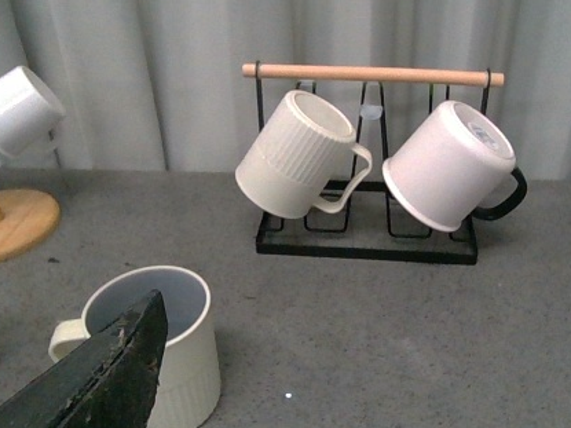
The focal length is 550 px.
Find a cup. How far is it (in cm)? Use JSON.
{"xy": [308, 138], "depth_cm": 47.6}
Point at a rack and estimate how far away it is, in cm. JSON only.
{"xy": [372, 230], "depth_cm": 59.9}
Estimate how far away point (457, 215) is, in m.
0.496
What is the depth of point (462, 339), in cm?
46.6
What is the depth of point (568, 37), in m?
0.626
